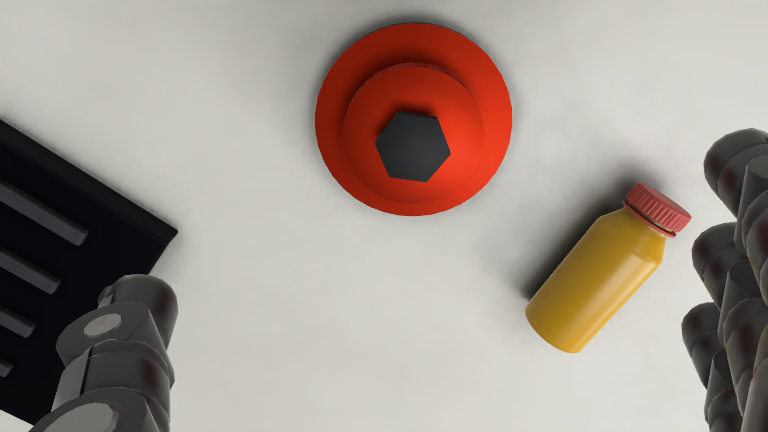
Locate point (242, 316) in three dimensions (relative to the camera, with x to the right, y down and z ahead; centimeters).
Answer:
(-9.4, 6.7, 34.6)

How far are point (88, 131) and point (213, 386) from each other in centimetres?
19.4

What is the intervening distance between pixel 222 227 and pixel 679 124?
26.4 centimetres

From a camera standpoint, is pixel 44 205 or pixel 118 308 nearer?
pixel 118 308

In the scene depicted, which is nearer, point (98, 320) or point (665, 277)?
point (98, 320)

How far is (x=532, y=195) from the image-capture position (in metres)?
0.298

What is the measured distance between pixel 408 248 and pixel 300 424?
0.560ft

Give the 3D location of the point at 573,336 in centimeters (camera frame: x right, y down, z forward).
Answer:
(10.6, 6.7, 29.2)

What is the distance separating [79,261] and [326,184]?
15.6 cm

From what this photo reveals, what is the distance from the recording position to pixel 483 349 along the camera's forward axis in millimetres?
349

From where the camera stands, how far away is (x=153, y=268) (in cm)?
31.9

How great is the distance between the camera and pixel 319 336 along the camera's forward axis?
35.0 centimetres

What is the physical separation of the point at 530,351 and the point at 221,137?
0.238 meters

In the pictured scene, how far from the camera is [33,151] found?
290 mm

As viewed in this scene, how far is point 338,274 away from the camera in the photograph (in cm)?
32.8

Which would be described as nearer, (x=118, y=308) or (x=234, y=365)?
(x=118, y=308)

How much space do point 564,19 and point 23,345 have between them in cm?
38.3

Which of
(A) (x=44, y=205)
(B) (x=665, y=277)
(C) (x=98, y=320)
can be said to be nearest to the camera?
(C) (x=98, y=320)

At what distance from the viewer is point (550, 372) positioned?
0.354m

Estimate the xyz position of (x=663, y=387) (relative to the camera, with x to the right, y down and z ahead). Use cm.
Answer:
(19.1, 11.7, 35.5)

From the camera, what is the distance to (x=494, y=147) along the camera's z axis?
276 millimetres

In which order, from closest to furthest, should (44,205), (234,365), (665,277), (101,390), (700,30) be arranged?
(101,390), (700,30), (44,205), (665,277), (234,365)

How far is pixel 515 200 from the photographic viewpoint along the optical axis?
0.300 m
